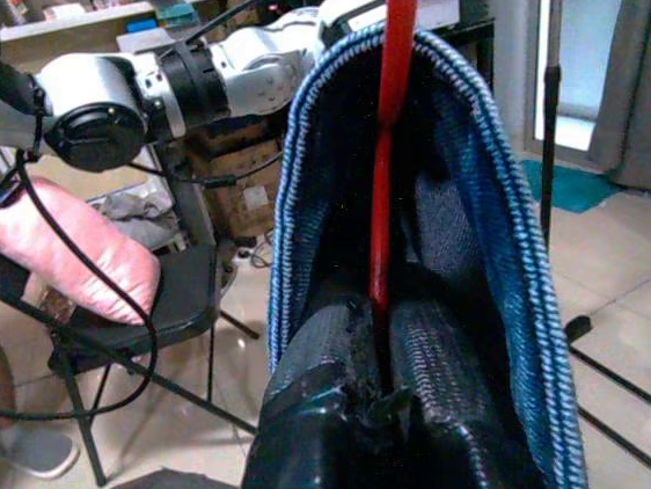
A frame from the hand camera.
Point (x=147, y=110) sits 13.7 inches from the camera.
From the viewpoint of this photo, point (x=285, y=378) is 2.4 inches away.
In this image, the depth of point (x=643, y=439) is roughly 35.4 inches.
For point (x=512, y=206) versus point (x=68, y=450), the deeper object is point (x=68, y=450).
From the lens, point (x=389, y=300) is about 3.2 inches away.
